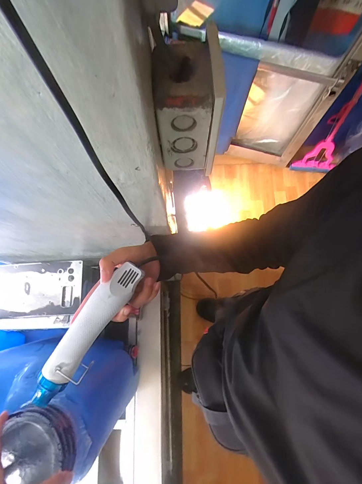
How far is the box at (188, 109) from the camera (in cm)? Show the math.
Endpoints: (212, 23), (170, 170)
True span ≈ 14.7 cm
Span in pixels = sqrt((212 - 170)^2 + (170 - 23)^2) = 153 px
Focal length ≈ 240 px
Distance from the camera = focal length * true span / span in pixels = 240 * 14.7 / 153 = 23.1 cm
